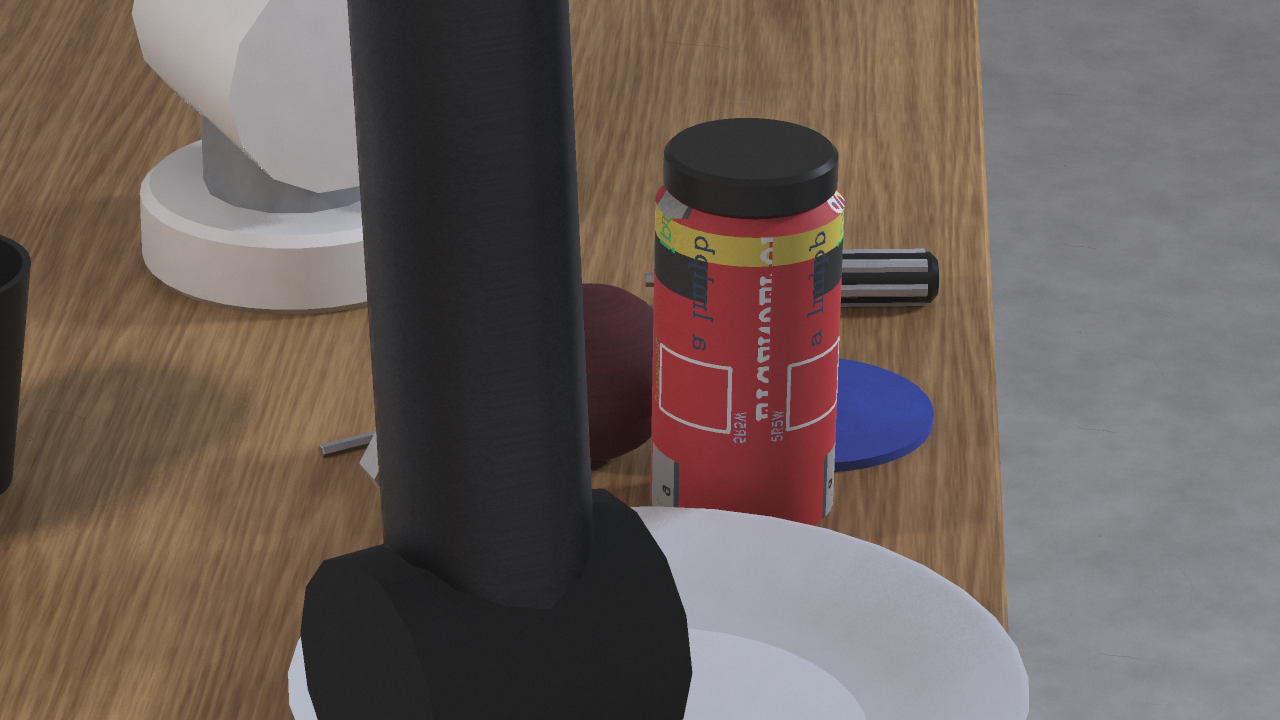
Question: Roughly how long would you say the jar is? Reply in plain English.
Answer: The estimated length of the jar is 0.14 m.

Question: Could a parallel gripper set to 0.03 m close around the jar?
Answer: nope

